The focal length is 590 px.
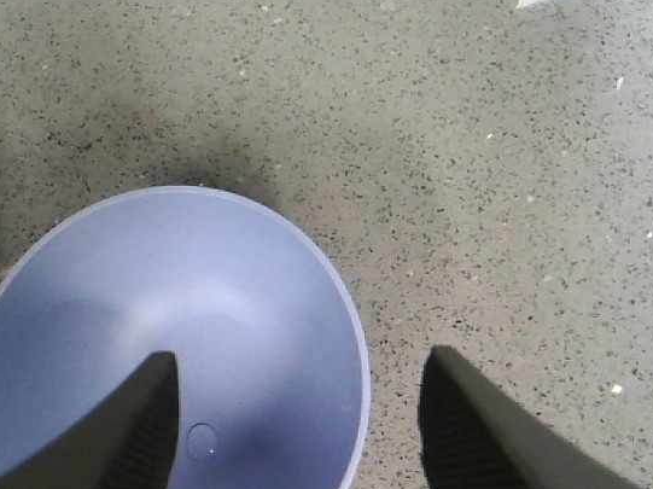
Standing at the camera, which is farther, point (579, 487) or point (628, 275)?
point (628, 275)

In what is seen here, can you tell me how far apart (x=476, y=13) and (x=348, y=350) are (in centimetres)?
21.1

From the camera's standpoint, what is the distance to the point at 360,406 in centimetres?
22.3

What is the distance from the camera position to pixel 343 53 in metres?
0.330

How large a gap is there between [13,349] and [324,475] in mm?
131

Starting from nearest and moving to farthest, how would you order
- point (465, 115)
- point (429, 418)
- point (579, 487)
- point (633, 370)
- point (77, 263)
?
point (579, 487)
point (429, 418)
point (77, 263)
point (633, 370)
point (465, 115)

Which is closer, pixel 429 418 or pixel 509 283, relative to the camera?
pixel 429 418

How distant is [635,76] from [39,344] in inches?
12.52

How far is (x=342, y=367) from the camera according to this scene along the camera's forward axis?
240mm

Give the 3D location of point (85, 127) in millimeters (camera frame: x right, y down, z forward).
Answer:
(-135, -65, 325)

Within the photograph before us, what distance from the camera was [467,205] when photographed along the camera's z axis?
0.998 ft

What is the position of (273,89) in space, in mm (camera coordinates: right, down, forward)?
(-30, -86, 326)

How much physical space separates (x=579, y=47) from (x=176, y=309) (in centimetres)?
25.4

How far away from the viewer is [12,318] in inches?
9.09

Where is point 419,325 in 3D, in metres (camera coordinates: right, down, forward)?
(0.045, 0.039, 0.291)

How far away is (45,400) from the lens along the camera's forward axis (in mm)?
242

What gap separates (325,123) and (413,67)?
2.30 inches

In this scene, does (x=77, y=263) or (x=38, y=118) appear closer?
(x=77, y=263)

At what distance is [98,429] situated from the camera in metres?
0.084

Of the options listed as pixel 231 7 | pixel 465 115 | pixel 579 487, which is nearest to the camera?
pixel 579 487

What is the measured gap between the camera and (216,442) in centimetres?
27.7

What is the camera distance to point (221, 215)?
9.55 inches

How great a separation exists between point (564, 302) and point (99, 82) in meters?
0.274
